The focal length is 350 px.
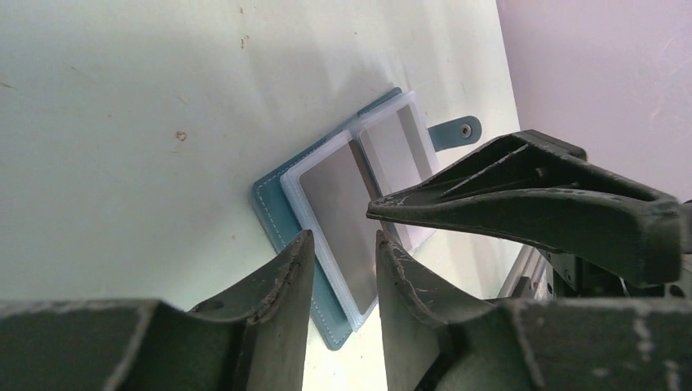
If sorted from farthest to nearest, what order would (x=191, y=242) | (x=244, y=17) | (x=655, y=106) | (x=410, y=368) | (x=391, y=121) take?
(x=655, y=106)
(x=391, y=121)
(x=244, y=17)
(x=191, y=242)
(x=410, y=368)

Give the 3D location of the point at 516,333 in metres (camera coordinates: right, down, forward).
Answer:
(0.015, 0.013, 0.032)

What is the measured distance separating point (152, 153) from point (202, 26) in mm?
61

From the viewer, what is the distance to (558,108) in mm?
558

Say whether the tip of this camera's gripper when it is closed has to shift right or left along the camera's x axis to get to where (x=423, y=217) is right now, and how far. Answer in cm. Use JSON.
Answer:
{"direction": "right", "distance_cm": 3.4}

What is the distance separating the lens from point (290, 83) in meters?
0.185

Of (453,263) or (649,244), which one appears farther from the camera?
(453,263)

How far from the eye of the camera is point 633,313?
3.3 centimetres

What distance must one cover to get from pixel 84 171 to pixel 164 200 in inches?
1.05

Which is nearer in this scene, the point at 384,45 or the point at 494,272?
the point at 384,45

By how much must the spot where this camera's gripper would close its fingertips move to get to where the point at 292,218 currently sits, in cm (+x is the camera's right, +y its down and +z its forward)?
(-2.6, -0.7, 2.3)

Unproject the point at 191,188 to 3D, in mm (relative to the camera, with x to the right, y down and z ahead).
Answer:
(-62, -3, 139)

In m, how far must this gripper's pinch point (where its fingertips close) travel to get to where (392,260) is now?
0.045

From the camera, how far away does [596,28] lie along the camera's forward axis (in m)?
0.497

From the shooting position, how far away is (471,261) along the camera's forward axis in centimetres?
35.0

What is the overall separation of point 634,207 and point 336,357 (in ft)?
0.515

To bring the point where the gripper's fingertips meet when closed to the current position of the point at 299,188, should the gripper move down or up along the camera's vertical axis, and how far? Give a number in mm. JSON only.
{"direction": "up", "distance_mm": 22}

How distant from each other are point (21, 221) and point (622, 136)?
2.207 ft

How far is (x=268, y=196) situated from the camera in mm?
166

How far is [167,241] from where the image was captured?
13.1 cm

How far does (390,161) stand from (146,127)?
13.5cm

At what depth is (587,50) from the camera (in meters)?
0.511

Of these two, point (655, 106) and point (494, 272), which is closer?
point (494, 272)

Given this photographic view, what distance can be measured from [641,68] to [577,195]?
1.779ft

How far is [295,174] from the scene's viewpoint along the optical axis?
6.67 inches

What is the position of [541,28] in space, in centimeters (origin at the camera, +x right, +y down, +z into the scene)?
(29.6, -25.8, 53.1)

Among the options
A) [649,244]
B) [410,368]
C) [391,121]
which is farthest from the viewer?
[391,121]
